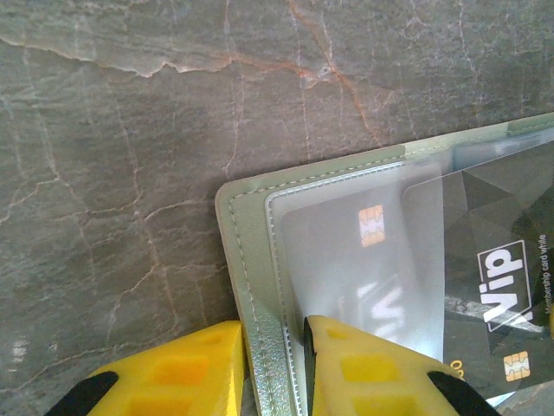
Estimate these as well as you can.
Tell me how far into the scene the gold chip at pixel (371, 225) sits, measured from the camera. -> 9.8 centimetres
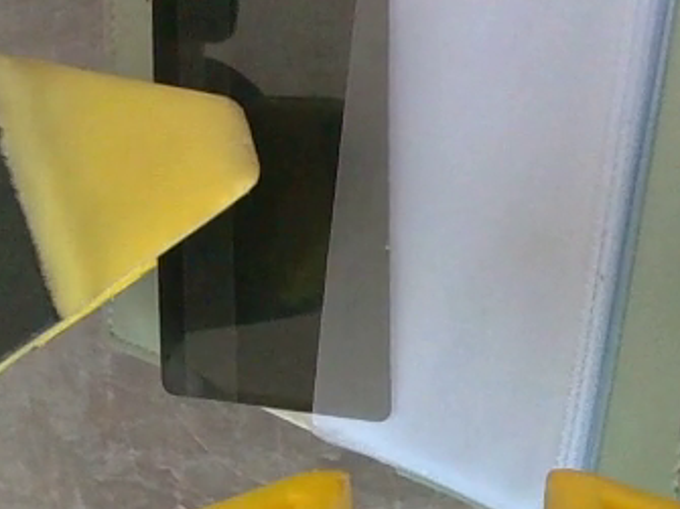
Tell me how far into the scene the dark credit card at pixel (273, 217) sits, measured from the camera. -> 16.7 centimetres
